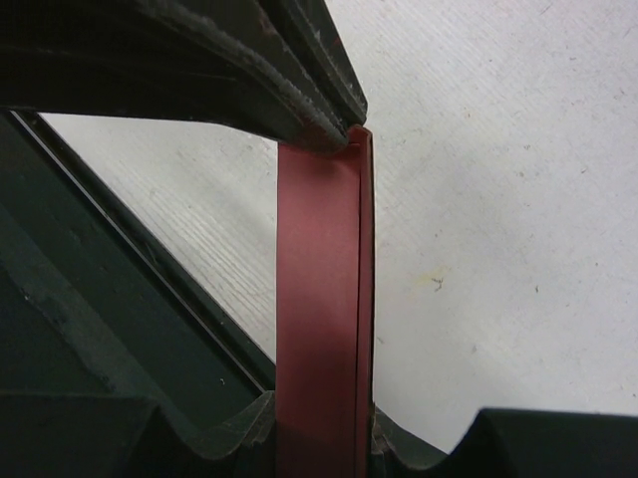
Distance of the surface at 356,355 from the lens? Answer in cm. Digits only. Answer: 10
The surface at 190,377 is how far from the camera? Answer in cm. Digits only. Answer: 24
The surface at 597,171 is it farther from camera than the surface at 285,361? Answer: yes
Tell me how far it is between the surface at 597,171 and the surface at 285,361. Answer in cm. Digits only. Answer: 24
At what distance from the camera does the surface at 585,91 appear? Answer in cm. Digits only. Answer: 24
